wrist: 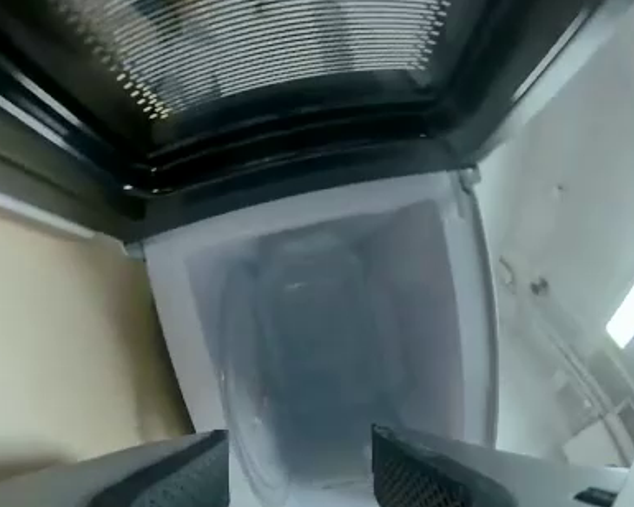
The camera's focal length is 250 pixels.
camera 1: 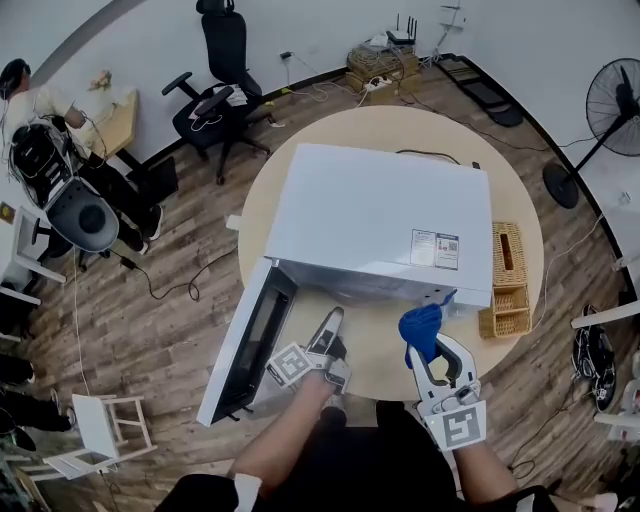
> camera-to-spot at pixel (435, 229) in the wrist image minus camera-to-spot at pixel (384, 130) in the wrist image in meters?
0.054 metres.
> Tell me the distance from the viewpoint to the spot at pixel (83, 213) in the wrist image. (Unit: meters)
0.097 metres.
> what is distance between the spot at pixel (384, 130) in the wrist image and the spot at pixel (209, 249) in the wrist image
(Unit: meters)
0.124 metres.
